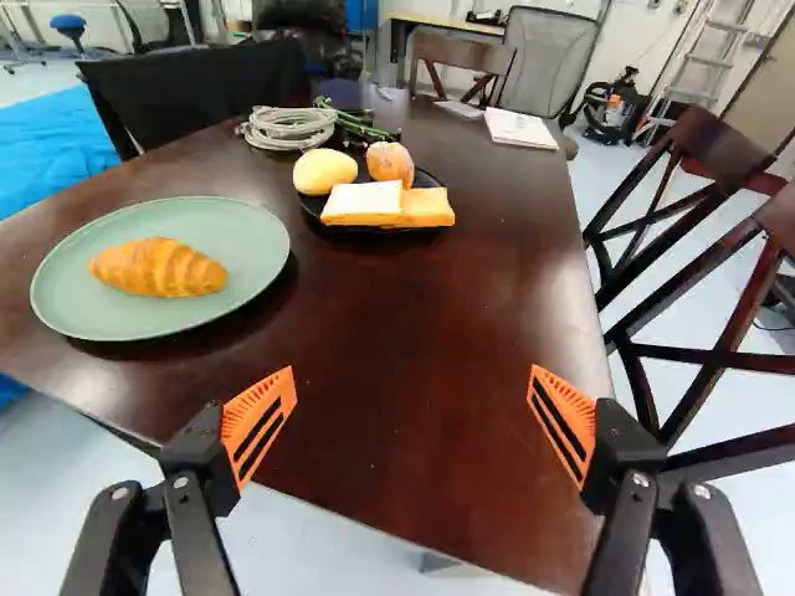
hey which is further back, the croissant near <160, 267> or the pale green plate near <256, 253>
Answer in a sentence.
Of the croissant near <160, 267> and the pale green plate near <256, 253>, the camera is farther from the pale green plate.
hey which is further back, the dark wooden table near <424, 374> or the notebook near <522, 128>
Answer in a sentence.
Of the dark wooden table near <424, 374> and the notebook near <522, 128>, the camera is farther from the notebook.
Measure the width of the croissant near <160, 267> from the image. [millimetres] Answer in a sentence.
The croissant near <160, 267> measures 62 mm across.
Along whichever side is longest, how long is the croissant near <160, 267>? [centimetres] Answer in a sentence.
The maximum extent of the croissant near <160, 267> is roughly 13.3 cm.
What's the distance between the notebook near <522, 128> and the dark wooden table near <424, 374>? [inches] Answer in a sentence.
From the notebook near <522, 128> to the dark wooden table near <424, 374> it is 33.5 in.
